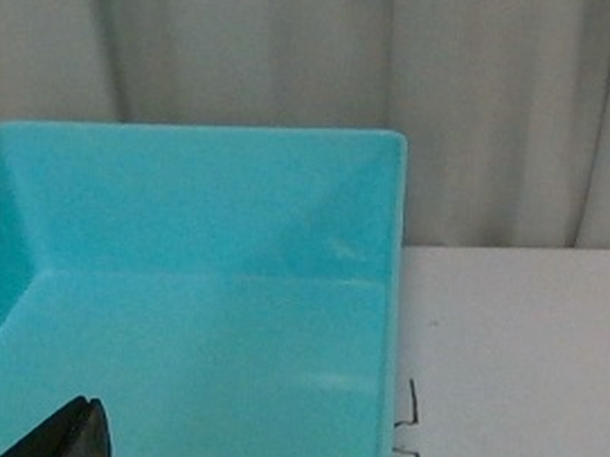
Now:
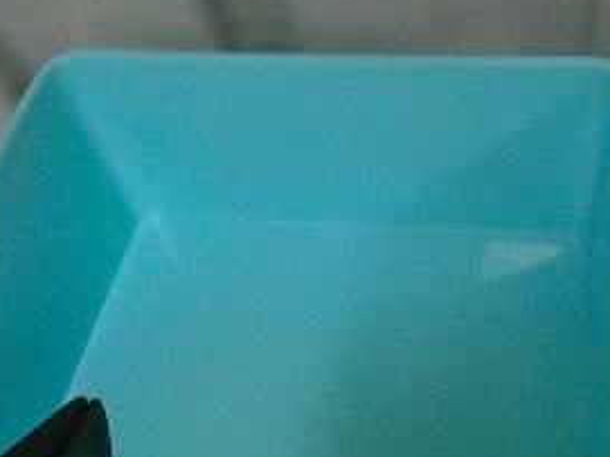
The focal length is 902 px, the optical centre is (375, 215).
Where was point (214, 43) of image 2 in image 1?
[118, 119]
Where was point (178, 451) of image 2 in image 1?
hidden
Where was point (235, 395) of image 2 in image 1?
[107, 380]
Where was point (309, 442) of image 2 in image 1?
[167, 407]
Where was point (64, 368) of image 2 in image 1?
out of view
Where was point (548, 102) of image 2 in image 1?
[353, 164]
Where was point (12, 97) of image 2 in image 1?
out of view
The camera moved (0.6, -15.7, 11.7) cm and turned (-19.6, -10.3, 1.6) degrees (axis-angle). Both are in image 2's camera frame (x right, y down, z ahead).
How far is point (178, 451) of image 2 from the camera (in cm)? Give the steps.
Match in image 1: hidden, so can't triangulate
Estimated depth ~ 37.4 cm
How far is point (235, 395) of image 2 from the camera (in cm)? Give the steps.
Match in image 1: (107, 380)
Lens distortion: small
Without the rotation = (107, 380) rotated by (19.6, 10.3, -1.6) degrees = (279, 72)
Disparity in y = 72 - 395 = -323 px
Pixels from centre = 72 - 215 = -143 px
Depth = (focal length * move down - pixels from centre * move ahead) / disparity = (902 * (-15.7) - (-143) * 11.7) / (-323) = (-14161.4 - (-1673.1)) / (-323) = -12488.3 / (-323) = 38.7 cm
